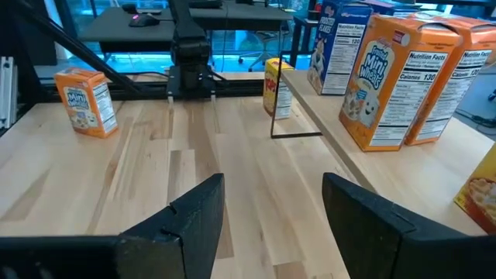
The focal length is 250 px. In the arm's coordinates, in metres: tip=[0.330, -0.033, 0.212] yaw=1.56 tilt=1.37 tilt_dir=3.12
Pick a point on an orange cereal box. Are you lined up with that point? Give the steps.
Orange cereal box: pixel (466, 61)
Going straight down, the gripper lands: below the picture
Gap right in the picture ≈ 0.178 m
Gap up in the picture ≈ 0.143 m
Picture right, in the arm's axes = (cos(yaw), sin(yaw)) = (cos(1.56), sin(1.56)) = (0.011, 1.000)
Picture up, in the arm's axes = (-sin(yaw), cos(yaw)) = (-1.000, 0.011)
Move = gap right × picture right + gap up × picture up = 0.178 × (0.011, 1.000) + 0.143 × (-1.000, 0.011) = (-0.141, 0.180) m
Target = tip + move = (0.330, -0.033) + (-0.141, 0.180) = (0.189, 0.147) m
Distance to move = √((-0.141)² + 0.180²) = 0.229 m
Lined up (within 0.02 m)? 0.229 ≥ 0.02, so no
